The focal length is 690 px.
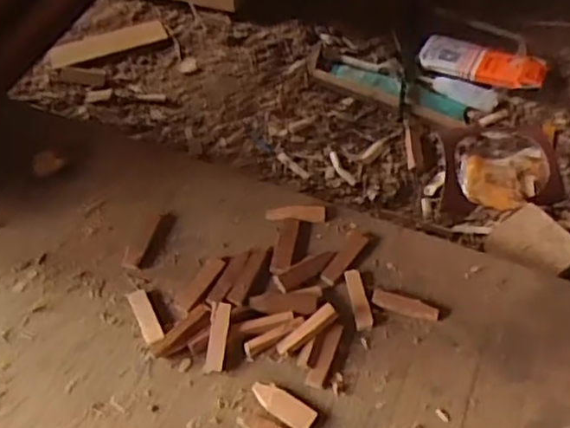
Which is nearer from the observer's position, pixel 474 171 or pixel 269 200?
pixel 269 200

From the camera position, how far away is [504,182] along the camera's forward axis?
2.037 ft

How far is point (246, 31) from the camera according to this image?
2.329 feet

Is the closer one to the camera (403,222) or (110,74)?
(403,222)

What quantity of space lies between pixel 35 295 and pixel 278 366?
0.627ft

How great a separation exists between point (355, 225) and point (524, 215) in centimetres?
15.1

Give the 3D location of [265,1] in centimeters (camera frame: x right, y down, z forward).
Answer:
(-2.1, -23.6, 76.2)

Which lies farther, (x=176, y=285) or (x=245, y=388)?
(x=176, y=285)

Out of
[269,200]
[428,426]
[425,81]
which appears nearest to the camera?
[428,426]

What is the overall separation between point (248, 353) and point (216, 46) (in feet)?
1.174

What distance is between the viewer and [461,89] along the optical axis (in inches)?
26.83

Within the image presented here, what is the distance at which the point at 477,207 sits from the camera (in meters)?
0.608

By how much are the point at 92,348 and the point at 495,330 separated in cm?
28.8

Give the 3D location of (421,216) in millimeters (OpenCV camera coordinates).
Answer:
(121, 2, 604)

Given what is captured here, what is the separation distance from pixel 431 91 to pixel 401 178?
4.52 inches

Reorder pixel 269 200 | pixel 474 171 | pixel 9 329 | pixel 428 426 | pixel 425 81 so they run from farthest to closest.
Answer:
1. pixel 425 81
2. pixel 474 171
3. pixel 269 200
4. pixel 9 329
5. pixel 428 426

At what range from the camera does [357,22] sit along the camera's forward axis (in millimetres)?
777

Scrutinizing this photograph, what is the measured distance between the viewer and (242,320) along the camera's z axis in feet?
1.596

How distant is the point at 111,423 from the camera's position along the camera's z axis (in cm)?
45.4

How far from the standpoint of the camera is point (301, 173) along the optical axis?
0.624m

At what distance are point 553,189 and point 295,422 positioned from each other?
1.078 feet

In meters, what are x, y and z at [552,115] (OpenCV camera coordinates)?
(0.263, -0.097, 0.670)

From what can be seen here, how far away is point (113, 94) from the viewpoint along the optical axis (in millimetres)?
664
